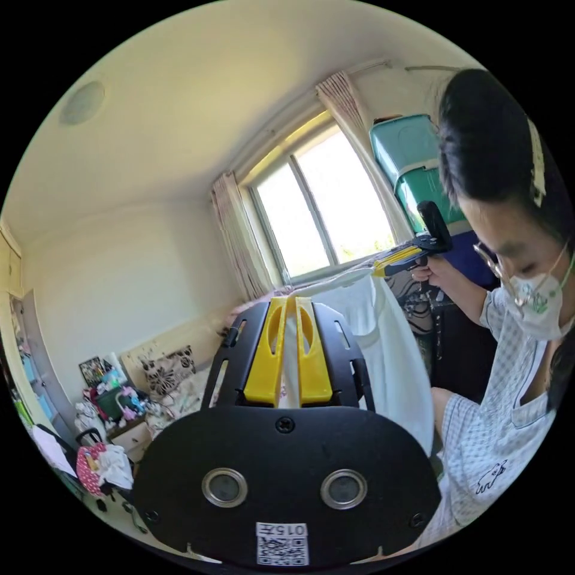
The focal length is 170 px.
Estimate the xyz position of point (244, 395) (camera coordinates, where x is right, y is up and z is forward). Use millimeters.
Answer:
(-20, -43, 62)

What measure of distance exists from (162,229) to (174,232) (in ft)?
0.742

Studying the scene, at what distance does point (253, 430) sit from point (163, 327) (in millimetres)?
2702

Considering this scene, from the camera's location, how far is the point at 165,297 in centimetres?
206.3

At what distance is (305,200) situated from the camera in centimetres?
196.2

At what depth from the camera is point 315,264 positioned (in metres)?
2.214

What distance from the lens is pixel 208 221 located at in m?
2.721

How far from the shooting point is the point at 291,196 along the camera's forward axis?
2.108 meters

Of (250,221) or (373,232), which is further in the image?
(250,221)

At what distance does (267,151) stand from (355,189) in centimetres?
140.1

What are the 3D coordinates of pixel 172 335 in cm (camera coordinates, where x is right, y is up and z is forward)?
(-171.6, -61.4, 203.2)

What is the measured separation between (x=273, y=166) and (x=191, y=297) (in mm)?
2354

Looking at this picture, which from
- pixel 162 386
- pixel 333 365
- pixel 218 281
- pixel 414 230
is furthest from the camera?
pixel 218 281

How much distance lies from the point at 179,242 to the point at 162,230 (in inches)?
15.38

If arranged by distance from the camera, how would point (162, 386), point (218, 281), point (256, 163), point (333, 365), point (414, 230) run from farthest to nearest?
point (218, 281) > point (256, 163) > point (162, 386) > point (414, 230) > point (333, 365)

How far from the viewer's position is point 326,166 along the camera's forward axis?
1673 millimetres

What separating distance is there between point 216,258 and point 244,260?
2.028 feet

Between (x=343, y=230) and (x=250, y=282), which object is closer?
(x=343, y=230)

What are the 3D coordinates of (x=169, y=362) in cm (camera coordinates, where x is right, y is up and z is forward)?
(-154.0, -87.1, 169.4)

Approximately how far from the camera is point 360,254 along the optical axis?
5.822ft

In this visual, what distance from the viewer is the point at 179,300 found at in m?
2.204

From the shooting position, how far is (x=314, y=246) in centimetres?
214.8

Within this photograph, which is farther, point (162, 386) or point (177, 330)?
point (177, 330)
